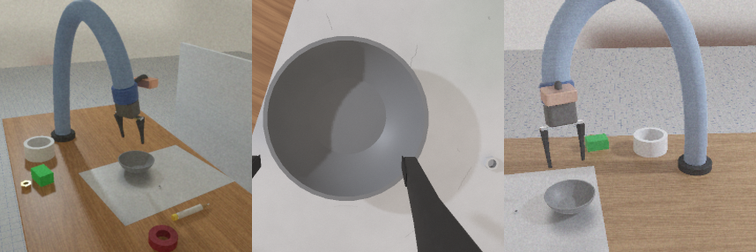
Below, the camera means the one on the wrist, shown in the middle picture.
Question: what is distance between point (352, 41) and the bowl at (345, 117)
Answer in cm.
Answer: 6.2cm

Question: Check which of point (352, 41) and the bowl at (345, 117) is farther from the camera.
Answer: the bowl at (345, 117)

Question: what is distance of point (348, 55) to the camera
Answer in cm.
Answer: 23.7cm

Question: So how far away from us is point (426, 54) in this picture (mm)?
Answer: 258mm

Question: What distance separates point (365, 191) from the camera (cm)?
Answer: 23.4cm

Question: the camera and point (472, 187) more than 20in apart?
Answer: no

